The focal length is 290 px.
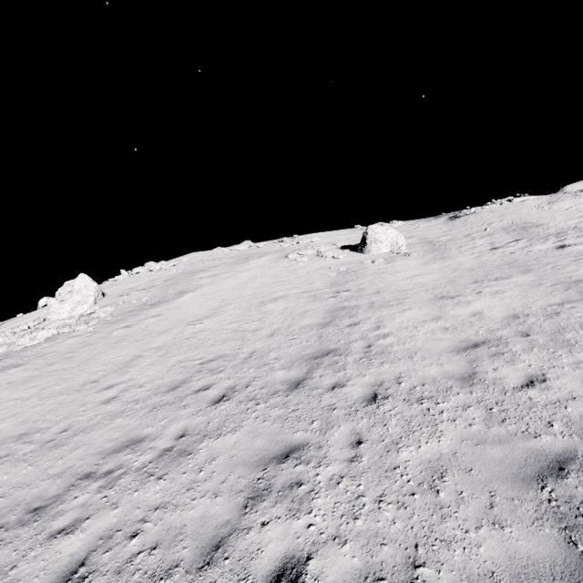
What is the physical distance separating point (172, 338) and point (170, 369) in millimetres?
3265

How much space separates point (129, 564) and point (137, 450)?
285 centimetres

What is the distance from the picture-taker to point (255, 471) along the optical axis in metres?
5.29

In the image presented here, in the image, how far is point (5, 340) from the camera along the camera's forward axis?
18.8 metres

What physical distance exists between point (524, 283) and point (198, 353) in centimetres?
1310

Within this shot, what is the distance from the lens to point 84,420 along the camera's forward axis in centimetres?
860

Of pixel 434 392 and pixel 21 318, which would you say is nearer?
pixel 434 392

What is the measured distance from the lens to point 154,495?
5297 millimetres

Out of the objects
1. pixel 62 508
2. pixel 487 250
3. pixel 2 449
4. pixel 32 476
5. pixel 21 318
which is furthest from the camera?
pixel 21 318

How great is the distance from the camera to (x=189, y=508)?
4836mm

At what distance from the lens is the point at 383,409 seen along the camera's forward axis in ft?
20.2

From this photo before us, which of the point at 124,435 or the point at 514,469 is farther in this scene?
the point at 124,435

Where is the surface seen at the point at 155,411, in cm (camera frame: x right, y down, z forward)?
(-384, 337, 821)

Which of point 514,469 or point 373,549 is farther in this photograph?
point 514,469

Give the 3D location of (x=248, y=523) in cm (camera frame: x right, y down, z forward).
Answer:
(-65, 346, 436)

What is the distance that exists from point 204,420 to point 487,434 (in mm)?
6009

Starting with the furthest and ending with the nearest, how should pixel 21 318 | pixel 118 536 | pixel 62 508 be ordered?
pixel 21 318 > pixel 62 508 > pixel 118 536

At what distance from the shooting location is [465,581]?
3.10m

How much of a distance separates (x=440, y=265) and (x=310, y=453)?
14.6m

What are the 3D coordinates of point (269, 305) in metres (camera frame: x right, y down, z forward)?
(-1.18, 0.75, 15.44)

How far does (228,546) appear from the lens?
13.4 ft

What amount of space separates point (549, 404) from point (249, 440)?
5714 millimetres

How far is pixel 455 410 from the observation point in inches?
223
